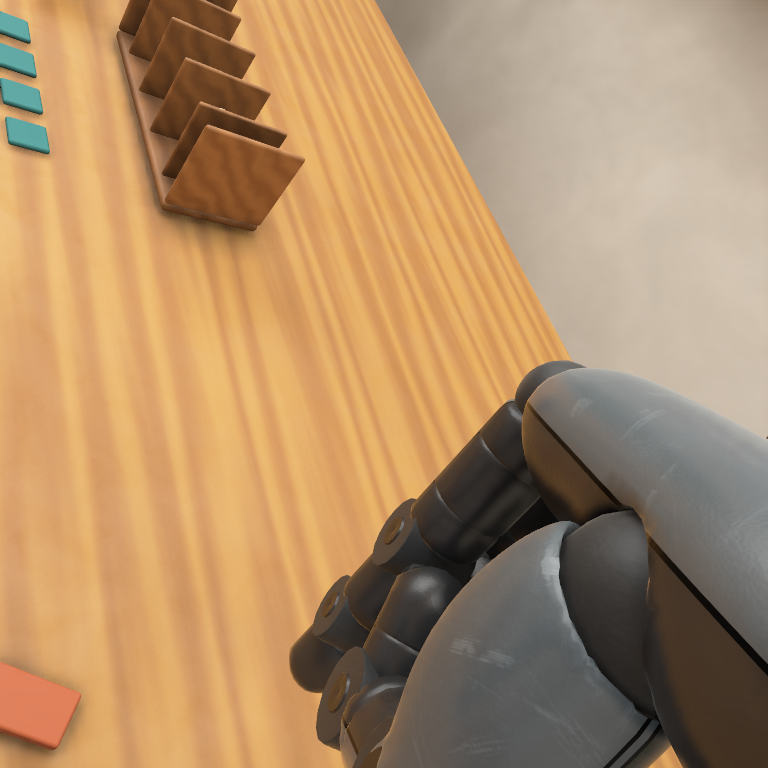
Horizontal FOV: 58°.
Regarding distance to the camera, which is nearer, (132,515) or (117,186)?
(132,515)

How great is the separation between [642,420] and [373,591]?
0.078 m

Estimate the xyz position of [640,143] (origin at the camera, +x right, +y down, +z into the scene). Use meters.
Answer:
(0.709, -0.665, 1.896)

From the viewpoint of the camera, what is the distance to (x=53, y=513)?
1.363ft

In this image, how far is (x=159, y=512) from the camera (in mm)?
458

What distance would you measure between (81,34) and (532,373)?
0.748 meters

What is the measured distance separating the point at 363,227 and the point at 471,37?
6.196ft

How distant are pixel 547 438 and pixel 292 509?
17.09 inches

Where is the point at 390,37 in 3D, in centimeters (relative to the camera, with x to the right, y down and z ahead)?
(1.2, -64.7, 128.0)

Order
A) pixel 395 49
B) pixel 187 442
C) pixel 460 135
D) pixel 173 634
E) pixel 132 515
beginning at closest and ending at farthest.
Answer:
1. pixel 173 634
2. pixel 132 515
3. pixel 187 442
4. pixel 395 49
5. pixel 460 135

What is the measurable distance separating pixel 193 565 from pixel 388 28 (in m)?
1.172

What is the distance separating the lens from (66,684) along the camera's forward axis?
14.52 inches

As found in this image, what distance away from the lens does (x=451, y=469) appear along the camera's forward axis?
0.145m

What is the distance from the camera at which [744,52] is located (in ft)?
5.589

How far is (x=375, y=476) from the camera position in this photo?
0.601 metres

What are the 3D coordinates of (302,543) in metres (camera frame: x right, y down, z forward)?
(-0.061, 0.120, 0.514)

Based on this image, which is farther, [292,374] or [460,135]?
[460,135]

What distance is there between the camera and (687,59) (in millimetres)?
1810

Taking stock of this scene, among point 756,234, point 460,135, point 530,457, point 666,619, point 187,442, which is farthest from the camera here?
point 460,135

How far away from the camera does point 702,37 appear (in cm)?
178.4

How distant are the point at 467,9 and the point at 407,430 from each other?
7.312 ft

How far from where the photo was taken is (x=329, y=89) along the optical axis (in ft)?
3.251

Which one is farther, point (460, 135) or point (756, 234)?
point (460, 135)
